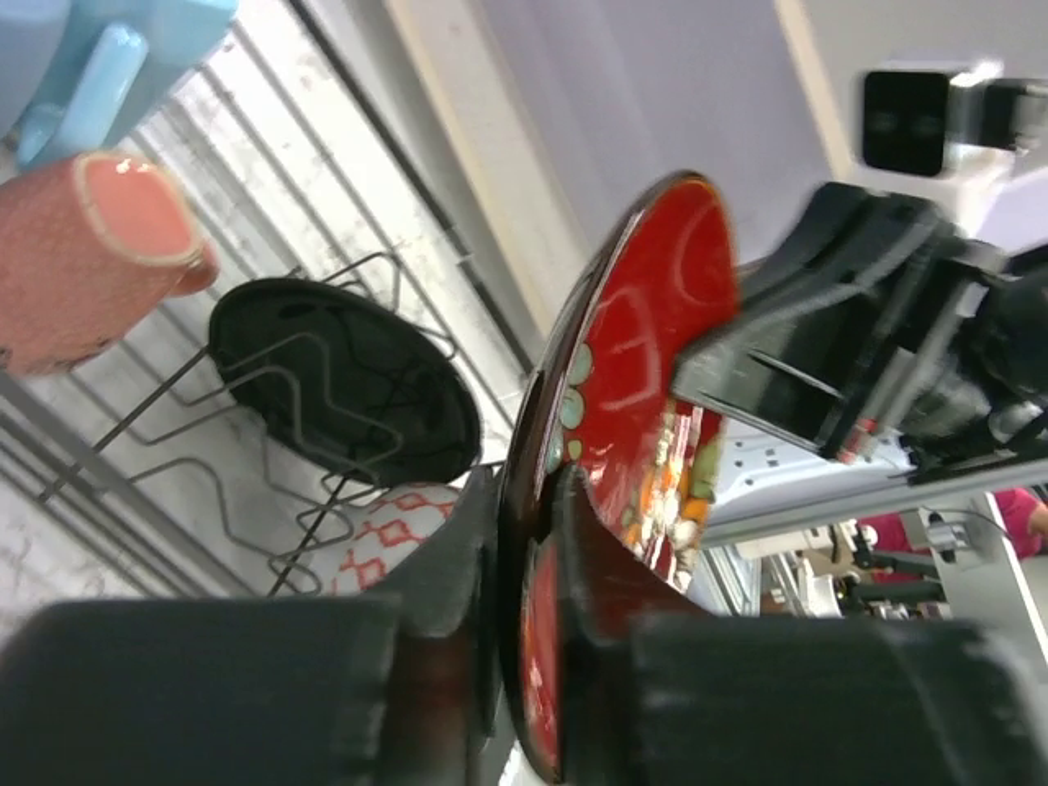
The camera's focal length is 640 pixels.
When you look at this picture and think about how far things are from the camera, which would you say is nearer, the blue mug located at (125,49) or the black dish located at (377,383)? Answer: The blue mug is closer.
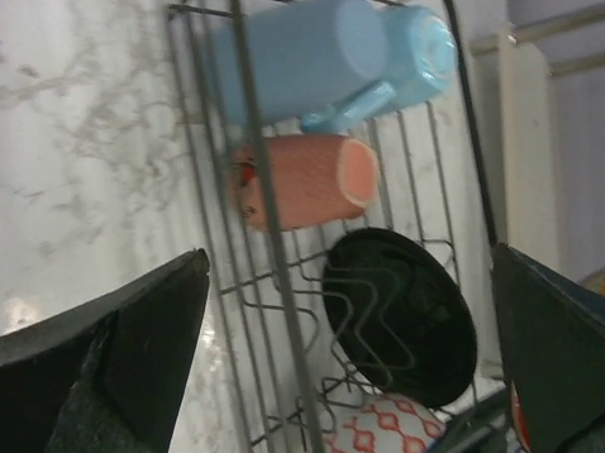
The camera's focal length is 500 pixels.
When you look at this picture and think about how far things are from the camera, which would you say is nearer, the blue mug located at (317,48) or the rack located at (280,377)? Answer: The blue mug is closer.
